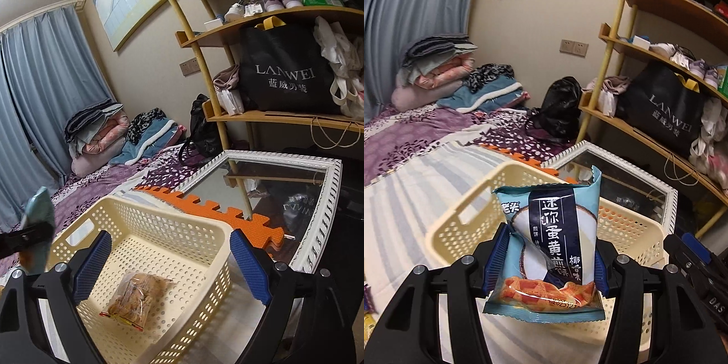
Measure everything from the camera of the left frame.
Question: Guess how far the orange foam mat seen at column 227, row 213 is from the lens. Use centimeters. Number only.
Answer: 33.0

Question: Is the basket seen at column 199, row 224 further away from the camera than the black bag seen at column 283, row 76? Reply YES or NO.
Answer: NO

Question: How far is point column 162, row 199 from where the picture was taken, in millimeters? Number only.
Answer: 448

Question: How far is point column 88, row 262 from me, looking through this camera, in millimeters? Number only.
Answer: 76

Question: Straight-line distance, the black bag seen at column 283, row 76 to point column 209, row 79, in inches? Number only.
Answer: 10.7

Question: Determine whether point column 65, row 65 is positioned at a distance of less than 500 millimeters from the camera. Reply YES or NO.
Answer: NO

